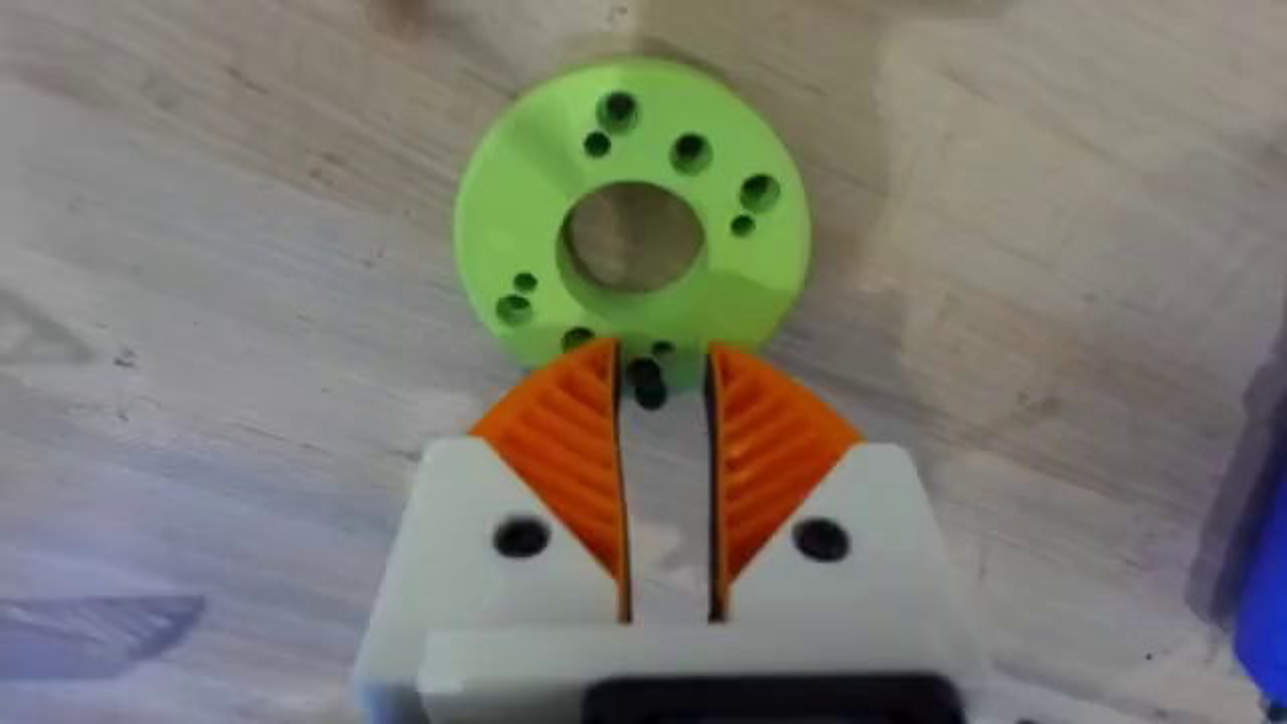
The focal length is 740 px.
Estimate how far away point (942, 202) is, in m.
0.200
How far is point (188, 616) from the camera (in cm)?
26.0
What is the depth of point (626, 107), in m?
0.174
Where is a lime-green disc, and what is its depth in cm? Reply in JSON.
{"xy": [636, 121], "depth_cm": 17.0}
